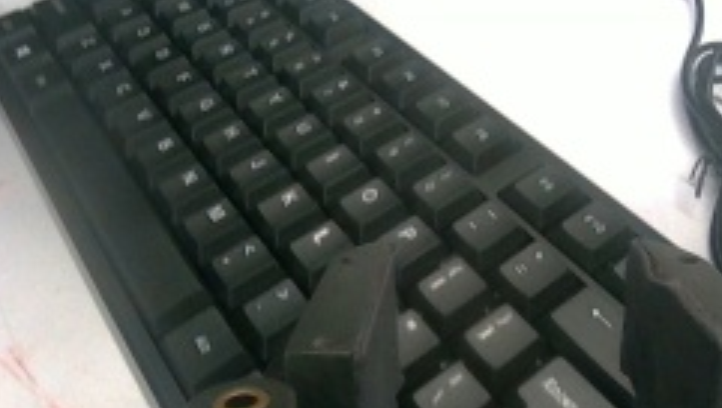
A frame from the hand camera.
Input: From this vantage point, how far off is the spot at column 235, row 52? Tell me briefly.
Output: I'd estimate 247 mm.
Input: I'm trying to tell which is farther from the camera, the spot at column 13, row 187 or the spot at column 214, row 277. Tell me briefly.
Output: The spot at column 13, row 187 is deeper.
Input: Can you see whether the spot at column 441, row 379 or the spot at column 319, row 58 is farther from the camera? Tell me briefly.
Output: The spot at column 319, row 58 lies farther out.
